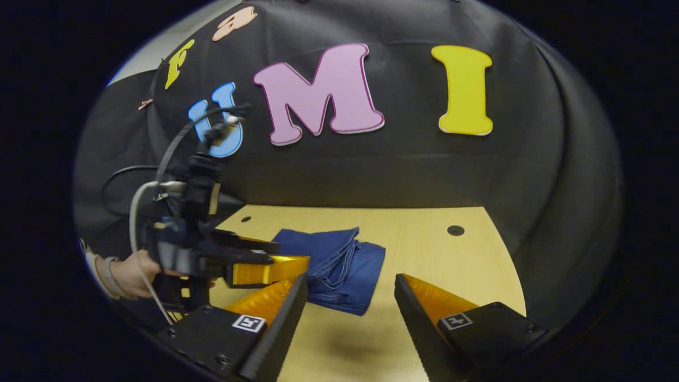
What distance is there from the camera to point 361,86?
0.409 m

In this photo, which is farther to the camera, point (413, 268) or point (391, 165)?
point (391, 165)

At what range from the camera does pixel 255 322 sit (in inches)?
2.56

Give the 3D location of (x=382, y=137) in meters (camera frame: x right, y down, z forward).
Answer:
(0.118, -0.167, 0.481)

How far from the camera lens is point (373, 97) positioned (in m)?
0.420

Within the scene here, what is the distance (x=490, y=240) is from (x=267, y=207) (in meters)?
0.910

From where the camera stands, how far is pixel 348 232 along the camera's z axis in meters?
0.496

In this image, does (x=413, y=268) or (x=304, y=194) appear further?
(x=304, y=194)

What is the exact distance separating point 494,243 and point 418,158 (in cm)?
35.5

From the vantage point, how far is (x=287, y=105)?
1.599 ft

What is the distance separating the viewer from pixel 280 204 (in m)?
0.805

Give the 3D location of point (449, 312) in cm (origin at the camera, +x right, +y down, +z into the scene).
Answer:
(6.2, 7.9, 7.0)

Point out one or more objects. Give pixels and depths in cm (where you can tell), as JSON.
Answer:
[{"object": "tabletop", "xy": [455, 230], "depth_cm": 45.0}, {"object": "cable", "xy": [134, 215]}, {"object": "folded jeans", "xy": [337, 262], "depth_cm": 39.6}]

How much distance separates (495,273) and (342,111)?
611 mm

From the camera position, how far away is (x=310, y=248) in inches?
18.70

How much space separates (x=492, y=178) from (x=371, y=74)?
0.493 meters

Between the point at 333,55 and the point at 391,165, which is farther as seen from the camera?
the point at 391,165

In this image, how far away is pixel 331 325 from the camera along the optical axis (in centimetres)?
27.4
